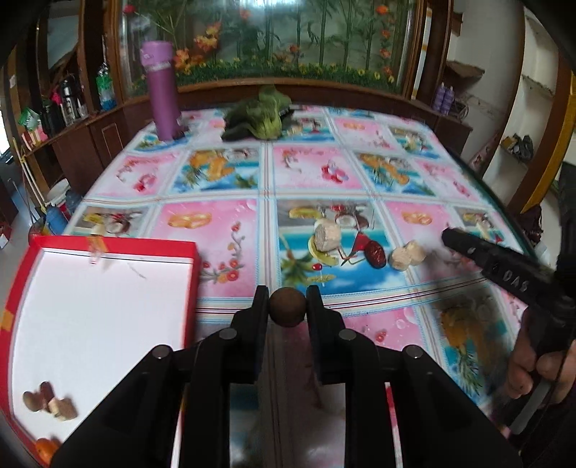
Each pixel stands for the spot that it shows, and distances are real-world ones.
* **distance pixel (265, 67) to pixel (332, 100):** 425 mm
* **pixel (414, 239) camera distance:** 233 mm
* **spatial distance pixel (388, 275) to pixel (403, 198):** 144 mm
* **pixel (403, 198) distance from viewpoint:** 284 mm
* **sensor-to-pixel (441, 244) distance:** 232 mm
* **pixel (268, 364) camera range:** 143 mm
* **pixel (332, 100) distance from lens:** 1062 mm
